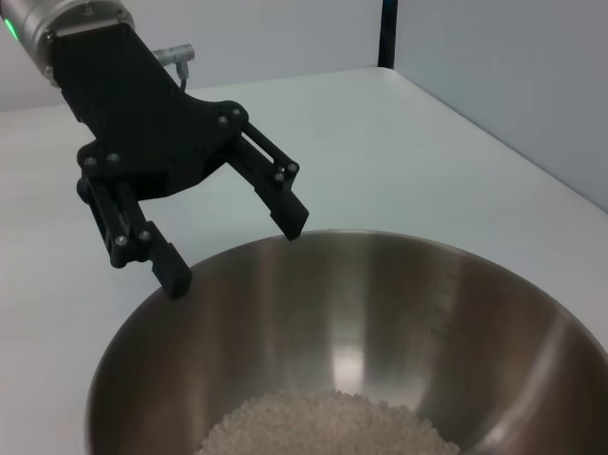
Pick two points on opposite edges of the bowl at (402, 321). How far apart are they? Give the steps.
True size ≈ 21.2 cm
Opposite edges: (111, 343), (597, 343)
Size in pixels = 597 - 111 = 486 px
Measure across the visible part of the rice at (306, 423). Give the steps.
True size ≈ 11.3 cm
Opposite edges: (220, 423), (430, 423)
Size in pixels = 430 - 220 = 210 px
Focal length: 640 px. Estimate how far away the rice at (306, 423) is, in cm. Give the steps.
Distance from the camera = focal length * true size / size in pixels = 640 * 11.3 / 210 = 34.4 cm
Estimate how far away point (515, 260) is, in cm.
49.3
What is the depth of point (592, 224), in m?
0.54
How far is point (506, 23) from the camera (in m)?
0.63
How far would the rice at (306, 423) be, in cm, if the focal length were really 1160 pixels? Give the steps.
Distance from the camera = focal length * true size / size in pixels = 1160 * 11.3 / 210 = 62.4 cm
